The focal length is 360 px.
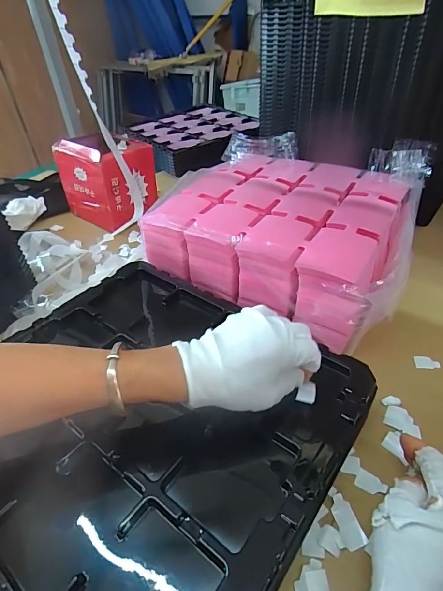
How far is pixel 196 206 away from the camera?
0.523 meters

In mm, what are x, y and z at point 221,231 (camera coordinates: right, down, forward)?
(0, -83, 463)

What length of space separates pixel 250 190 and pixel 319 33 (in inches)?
10.99

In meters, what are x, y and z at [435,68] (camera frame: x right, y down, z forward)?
(0.298, -0.315, 0.497)

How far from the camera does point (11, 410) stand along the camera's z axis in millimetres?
261

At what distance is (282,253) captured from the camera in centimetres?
41.1

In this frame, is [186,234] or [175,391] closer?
[175,391]

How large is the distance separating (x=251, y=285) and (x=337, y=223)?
13.3 cm

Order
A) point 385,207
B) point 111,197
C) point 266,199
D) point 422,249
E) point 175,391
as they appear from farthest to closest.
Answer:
point 111,197
point 422,249
point 266,199
point 385,207
point 175,391

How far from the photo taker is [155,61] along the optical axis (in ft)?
7.581

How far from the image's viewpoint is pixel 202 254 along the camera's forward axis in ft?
1.574

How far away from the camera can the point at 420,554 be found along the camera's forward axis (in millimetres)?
229

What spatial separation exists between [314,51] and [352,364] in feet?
1.746

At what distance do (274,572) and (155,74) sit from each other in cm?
272.6

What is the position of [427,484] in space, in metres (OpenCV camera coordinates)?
(0.152, 0.140, 0.264)

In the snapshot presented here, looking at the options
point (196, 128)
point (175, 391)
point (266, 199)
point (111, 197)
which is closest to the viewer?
point (175, 391)

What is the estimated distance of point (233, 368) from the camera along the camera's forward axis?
0.935ft

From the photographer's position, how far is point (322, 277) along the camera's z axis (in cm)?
39.3

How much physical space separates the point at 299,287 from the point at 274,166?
0.940 ft

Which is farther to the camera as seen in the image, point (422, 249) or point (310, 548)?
point (422, 249)

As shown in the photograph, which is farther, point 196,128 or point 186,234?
point 196,128

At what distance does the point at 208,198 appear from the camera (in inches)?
21.29

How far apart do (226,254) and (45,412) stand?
0.273m
